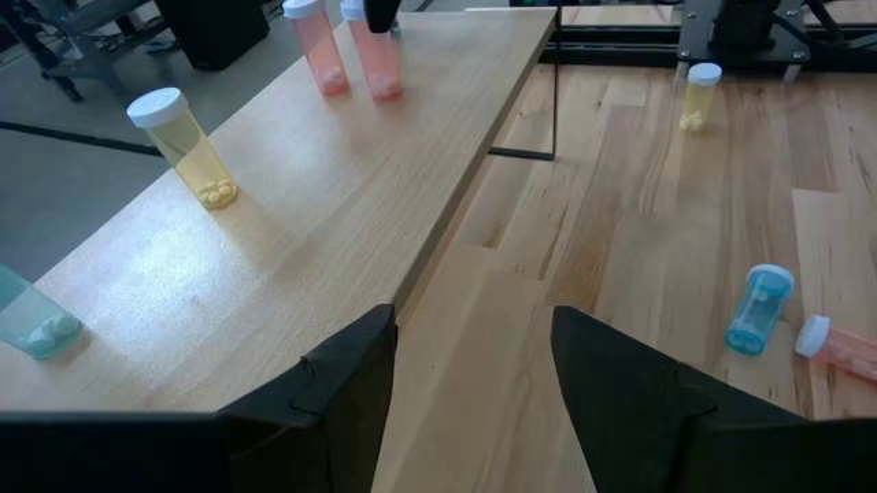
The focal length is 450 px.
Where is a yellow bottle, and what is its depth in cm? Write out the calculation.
Position in the image: (185, 145)
Opposite edges: (170, 162), (204, 134)
Size in the image = √((204 - 170)² + (162 - 134)²) = 44 px
Real size ≈ 2.3 cm
Distance from the camera = focal length × real size / size in the image = 450 × 2.3 / 44 = 23.5 cm
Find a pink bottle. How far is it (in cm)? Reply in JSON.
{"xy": [315, 44], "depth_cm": 30.0}
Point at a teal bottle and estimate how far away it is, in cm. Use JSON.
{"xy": [29, 318], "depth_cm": 18.8}
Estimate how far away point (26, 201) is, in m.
2.226
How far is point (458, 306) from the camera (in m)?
0.357
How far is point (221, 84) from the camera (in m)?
2.782
